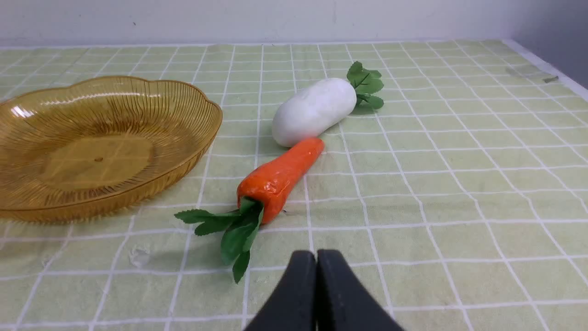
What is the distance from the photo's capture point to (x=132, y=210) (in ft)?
1.180

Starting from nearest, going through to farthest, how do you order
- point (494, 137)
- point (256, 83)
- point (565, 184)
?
point (565, 184), point (494, 137), point (256, 83)

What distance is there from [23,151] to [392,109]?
417 millimetres

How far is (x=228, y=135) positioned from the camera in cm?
47.5

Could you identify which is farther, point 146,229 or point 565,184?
point 565,184

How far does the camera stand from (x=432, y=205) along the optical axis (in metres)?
0.372

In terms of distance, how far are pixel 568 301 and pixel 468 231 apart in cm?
8.3

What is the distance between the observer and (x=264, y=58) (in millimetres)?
680

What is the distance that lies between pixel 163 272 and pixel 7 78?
19.44 inches

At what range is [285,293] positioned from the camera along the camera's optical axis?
3.55 inches

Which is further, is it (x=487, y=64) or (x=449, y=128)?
(x=487, y=64)

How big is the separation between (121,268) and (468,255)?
261 mm

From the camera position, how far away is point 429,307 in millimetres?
282

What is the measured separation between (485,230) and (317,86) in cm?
22.7

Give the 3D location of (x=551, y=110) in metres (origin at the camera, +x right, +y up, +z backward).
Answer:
(0.313, 0.080, -0.529)

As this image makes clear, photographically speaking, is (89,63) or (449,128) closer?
(449,128)

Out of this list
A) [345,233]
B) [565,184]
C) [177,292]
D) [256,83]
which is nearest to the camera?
[177,292]

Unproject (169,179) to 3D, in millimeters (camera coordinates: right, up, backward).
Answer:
(-113, -5, -355)

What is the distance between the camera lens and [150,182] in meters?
0.340

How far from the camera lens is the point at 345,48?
72.0cm

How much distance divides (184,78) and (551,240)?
1.635 ft

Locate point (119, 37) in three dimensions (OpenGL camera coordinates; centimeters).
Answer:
(-31.9, 23.5, -73.0)

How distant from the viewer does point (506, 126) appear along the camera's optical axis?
19.43 inches
